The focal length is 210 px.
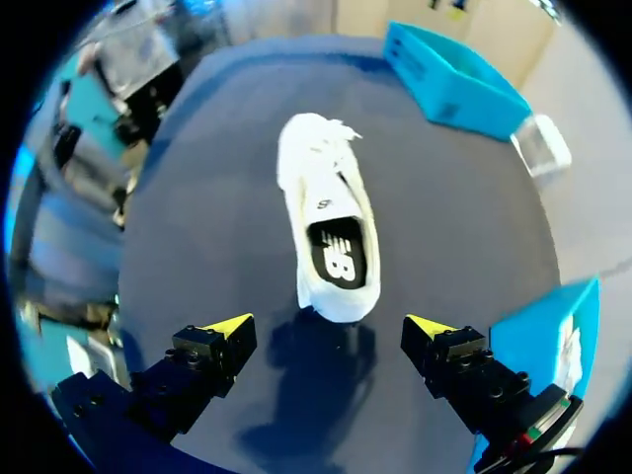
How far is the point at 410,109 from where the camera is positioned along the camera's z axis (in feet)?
1.187

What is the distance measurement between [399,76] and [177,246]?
63.4 centimetres

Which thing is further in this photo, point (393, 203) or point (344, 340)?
point (393, 203)

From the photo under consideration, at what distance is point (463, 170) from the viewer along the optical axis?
32.2 centimetres

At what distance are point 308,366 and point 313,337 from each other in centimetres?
4.1

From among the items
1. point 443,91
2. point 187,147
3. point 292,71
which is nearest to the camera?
point 443,91

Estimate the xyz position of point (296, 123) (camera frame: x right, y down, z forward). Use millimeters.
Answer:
(-46, -164, 252)

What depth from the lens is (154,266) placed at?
9.73 inches

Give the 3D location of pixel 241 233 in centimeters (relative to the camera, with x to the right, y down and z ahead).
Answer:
(-12.3, -1.3, 27.0)

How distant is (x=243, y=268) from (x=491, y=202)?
439 millimetres

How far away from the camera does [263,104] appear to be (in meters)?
0.348

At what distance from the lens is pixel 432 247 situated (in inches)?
10.85

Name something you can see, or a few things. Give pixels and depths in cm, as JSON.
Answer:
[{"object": "shoe", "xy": [331, 232], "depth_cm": 23.6}]

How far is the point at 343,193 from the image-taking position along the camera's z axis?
189 mm

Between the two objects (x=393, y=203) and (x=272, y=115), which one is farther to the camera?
(x=272, y=115)

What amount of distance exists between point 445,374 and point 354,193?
167 mm

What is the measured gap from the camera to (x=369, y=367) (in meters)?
0.227

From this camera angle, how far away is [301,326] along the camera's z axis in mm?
240
